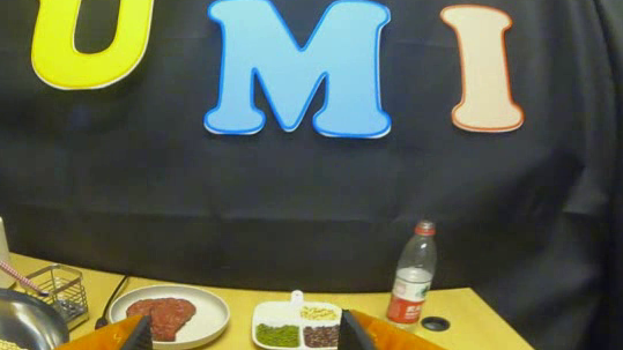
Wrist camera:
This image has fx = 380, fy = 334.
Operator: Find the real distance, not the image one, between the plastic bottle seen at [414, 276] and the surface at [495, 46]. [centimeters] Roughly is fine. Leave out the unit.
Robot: 54
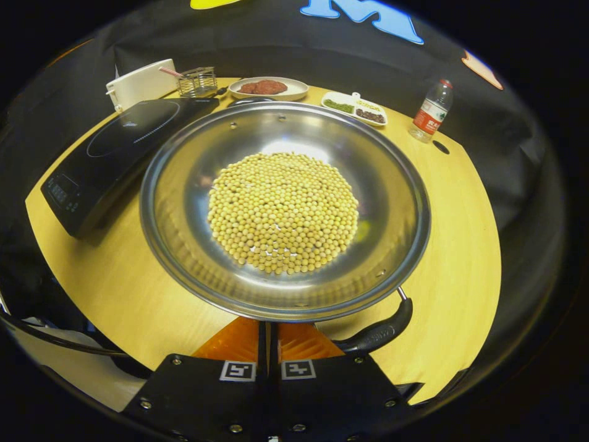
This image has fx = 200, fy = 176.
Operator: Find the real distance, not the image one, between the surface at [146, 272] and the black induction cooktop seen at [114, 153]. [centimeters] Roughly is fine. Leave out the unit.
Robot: 20
